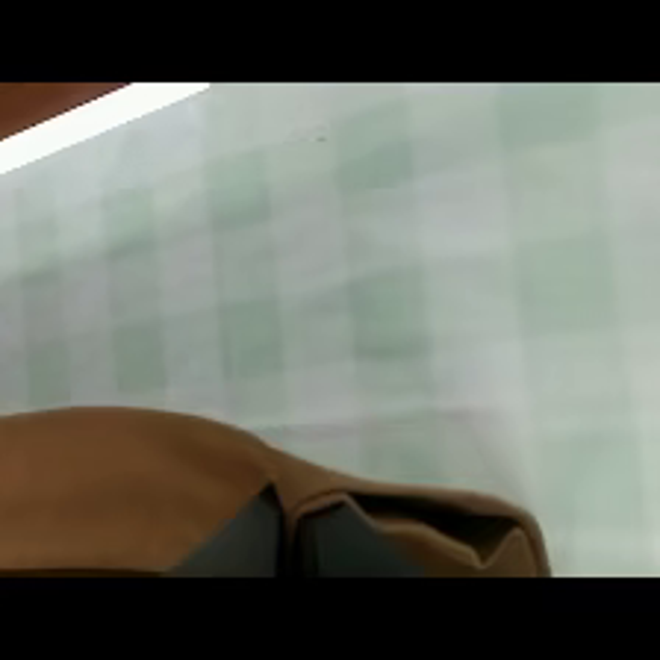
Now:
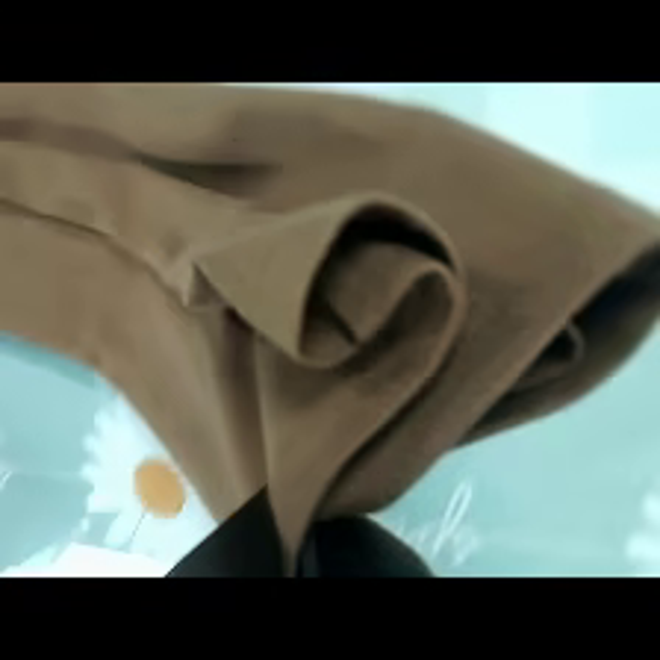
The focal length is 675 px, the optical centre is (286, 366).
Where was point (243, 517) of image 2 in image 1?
on the gripper
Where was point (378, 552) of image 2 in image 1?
on the gripper
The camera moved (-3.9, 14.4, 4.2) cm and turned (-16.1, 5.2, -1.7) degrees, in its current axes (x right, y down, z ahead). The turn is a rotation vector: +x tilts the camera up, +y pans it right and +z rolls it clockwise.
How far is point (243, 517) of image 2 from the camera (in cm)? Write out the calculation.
Match in image 1: it moves with the camera, so can't triangulate
Depth by eye ~ 16.5 cm
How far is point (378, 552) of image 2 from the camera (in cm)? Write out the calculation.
Match in image 1: it moves with the camera, so can't triangulate
Depth by eye ~ 14.3 cm
